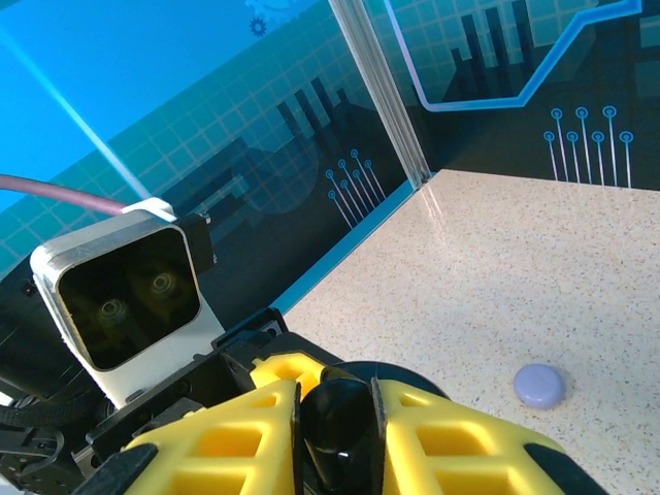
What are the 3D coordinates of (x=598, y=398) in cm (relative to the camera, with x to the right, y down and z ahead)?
(27.1, 14.9, 40.6)

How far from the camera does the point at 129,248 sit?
0.12m

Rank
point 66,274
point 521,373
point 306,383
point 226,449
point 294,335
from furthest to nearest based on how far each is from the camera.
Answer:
point 521,373 → point 294,335 → point 306,383 → point 66,274 → point 226,449

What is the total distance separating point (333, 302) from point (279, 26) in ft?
1.65

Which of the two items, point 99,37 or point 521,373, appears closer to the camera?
point 521,373

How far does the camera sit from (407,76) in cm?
79.6

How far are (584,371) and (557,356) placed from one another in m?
0.03

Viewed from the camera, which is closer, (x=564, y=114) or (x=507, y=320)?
(x=507, y=320)

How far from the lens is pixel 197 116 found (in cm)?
67.5

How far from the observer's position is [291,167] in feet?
2.59

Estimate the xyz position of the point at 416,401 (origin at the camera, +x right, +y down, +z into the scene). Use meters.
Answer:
(0.017, 0.029, 0.079)

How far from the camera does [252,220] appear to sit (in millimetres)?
770

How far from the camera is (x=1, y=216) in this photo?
0.56 metres

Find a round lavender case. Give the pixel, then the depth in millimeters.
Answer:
[539,387], 423 millimeters

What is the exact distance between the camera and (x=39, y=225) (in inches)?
23.26

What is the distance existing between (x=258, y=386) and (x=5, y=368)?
0.12m

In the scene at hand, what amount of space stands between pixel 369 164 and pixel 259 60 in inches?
12.32

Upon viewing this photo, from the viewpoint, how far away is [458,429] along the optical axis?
0.07 m
